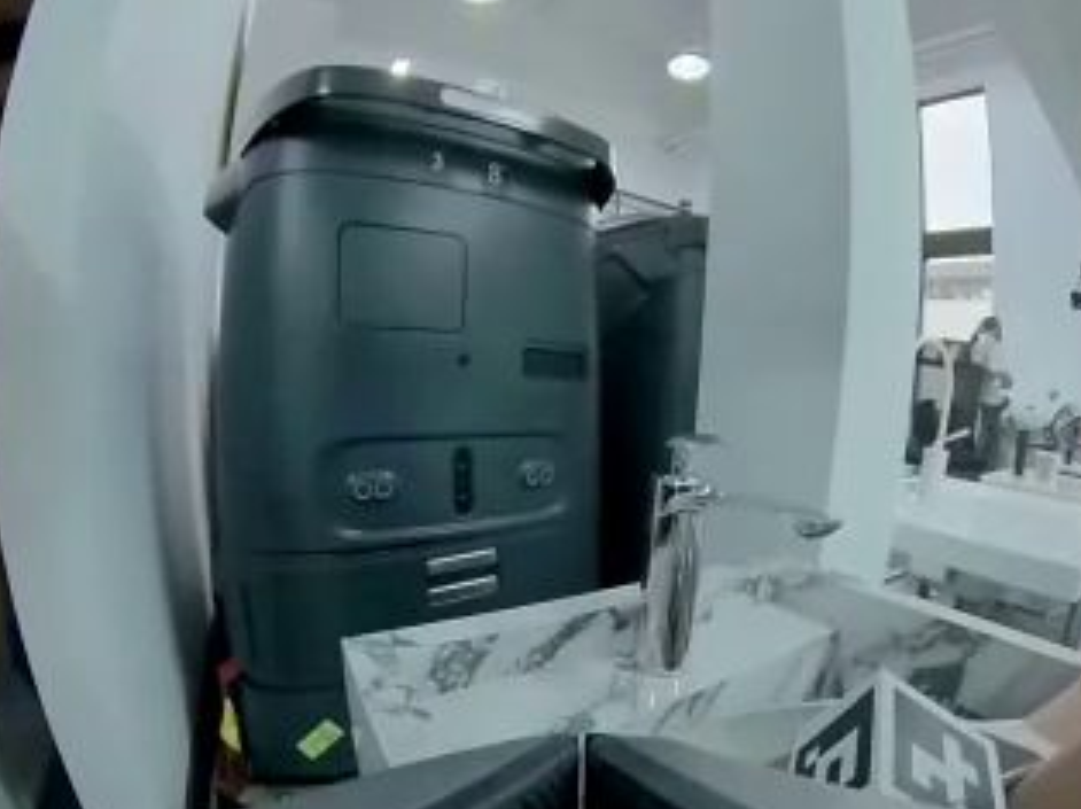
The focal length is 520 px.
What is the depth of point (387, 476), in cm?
62.0
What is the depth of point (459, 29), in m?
3.461
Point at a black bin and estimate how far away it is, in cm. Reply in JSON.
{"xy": [414, 407], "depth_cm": 62.6}
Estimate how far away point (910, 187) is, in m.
0.627
